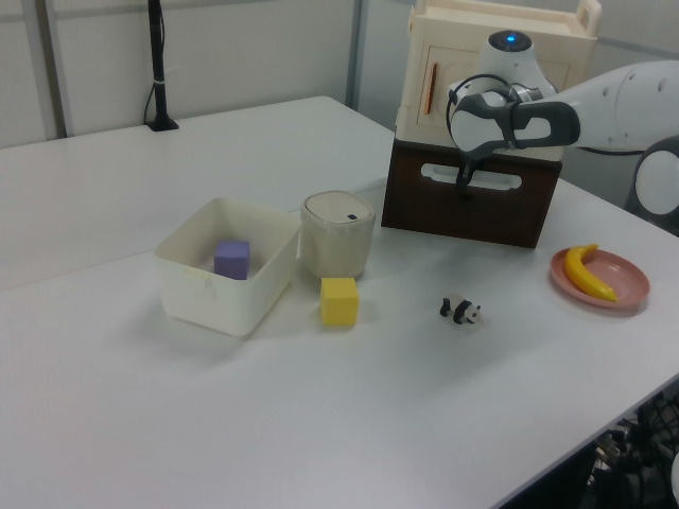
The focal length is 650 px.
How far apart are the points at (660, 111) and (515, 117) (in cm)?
21.3
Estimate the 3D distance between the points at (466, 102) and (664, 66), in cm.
30.8
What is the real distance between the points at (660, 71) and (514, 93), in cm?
27.5
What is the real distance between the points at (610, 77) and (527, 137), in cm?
13.2
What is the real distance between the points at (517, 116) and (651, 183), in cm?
26.9
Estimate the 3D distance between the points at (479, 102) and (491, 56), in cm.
9.5
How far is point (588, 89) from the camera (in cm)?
83.3
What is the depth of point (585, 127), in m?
0.838
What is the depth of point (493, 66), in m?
1.035
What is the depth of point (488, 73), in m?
1.049
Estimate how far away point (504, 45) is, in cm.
102.0
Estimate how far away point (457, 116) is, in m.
1.012
